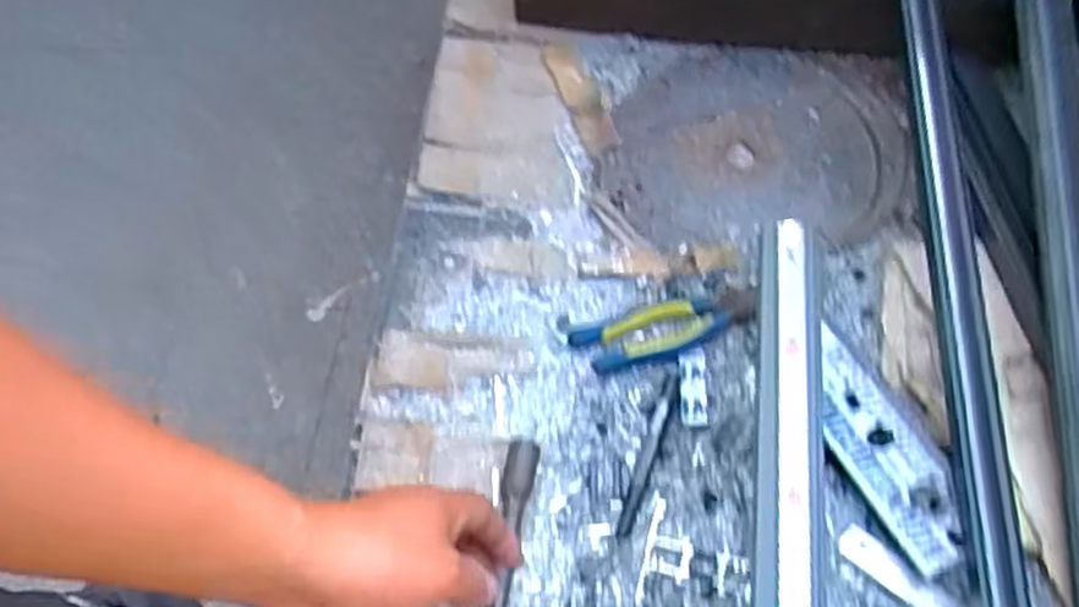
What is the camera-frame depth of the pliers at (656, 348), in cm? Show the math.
Opposite edges: (567, 343), (757, 298)
Real size across the line of sight ≈ 15.4 cm
Apparent size = √((757 − 567)² + (343 − 298)²) = 195 px
Focal length ≈ 920 px
Depth = focal length × real size / apparent size = 920 × 15.4 / 195 = 72.7 cm
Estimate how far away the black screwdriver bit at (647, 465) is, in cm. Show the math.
Opposite edges: (676, 373), (620, 537)
Real size across the line of sight ≈ 12.7 cm
Apparent size = √((676 − 620)² + (537 − 373)²) = 173 px
Depth = focal length × real size / apparent size = 920 × 12.7 / 173 = 67.5 cm
